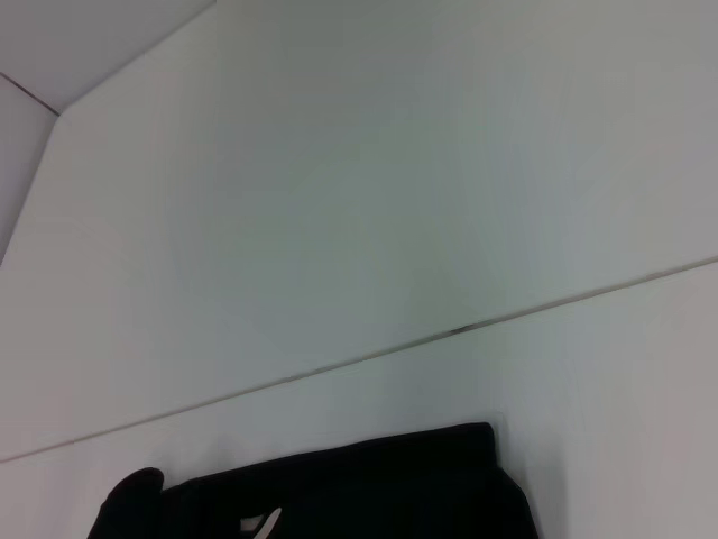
Between the surface at (182, 88) and the surface at (232, 326), the nearer to the camera turns out to be the surface at (232, 326).
Between the surface at (426, 476) and the surface at (157, 247), the nearer to the camera turns out to be the surface at (426, 476).
Between the surface at (518, 88) and the surface at (525, 263), the nearer to the camera turns out to be the surface at (525, 263).
The surface at (401, 155) sits 54 cm from the camera.
The vector from the surface at (182, 88) to the surface at (518, 88) has a length of 52 cm.
The real-world distance between the surface at (401, 155) and the surface at (232, 326) is approximately 20 cm.
